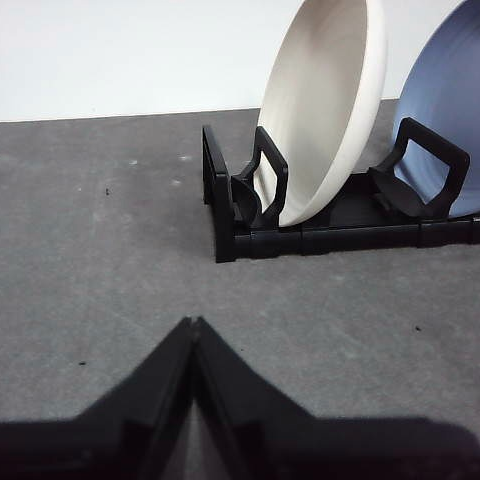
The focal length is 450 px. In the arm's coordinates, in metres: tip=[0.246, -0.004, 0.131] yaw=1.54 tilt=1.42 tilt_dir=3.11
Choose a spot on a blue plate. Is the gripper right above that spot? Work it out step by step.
Blue plate: at (455, 87)
Where the gripper would land: below the picture
Offset right in the picture ≈ 0.246 m
Offset up in the picture ≈ 0.350 m
Picture right, in the arm's axes = (cos(yaw), sin(yaw)) = (cos(1.54), sin(1.54)) = (0.031, 1.000)
Picture up, in the arm's axes = (-sin(yaw), cos(yaw)) = (-1.000, 0.031)
Move = offset right × picture right + offset up × picture up = 0.246 × (0.031, 1.000) + 0.350 × (-1.000, 0.031) = (-0.342, 0.257) m
New position = tip + move = (0.246, -0.004) + (-0.342, 0.257) = (-0.096, 0.253) m
Distance to move = √((-0.342)² + 0.257²) = 0.428 m
Lined up (within 0.02 m)? 0.428 ≥ 0.02, so no
